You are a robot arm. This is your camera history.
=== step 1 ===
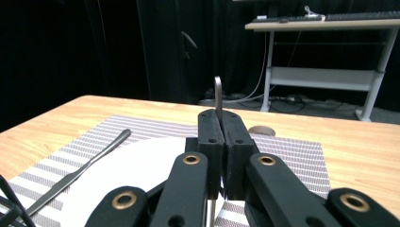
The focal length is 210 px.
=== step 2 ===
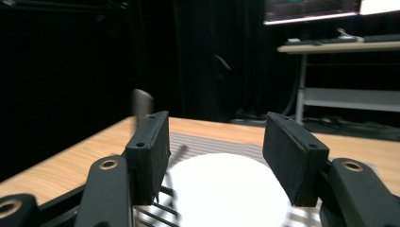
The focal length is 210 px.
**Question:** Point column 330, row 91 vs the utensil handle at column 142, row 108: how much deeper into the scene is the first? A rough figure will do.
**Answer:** approx. 5 feet

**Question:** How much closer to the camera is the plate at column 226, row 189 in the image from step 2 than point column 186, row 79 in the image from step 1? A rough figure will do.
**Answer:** 4 feet

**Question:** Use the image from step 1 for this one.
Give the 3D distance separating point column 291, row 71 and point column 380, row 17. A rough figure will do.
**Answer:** approx. 2 feet

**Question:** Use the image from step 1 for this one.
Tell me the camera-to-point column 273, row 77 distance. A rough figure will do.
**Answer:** approx. 5 feet

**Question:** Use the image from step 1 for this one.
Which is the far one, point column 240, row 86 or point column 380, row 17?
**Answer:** point column 240, row 86

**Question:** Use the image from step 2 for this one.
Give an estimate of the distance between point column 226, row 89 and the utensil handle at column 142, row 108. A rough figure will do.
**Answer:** approx. 5 feet

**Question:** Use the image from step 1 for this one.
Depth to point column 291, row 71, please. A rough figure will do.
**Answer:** approx. 5 feet

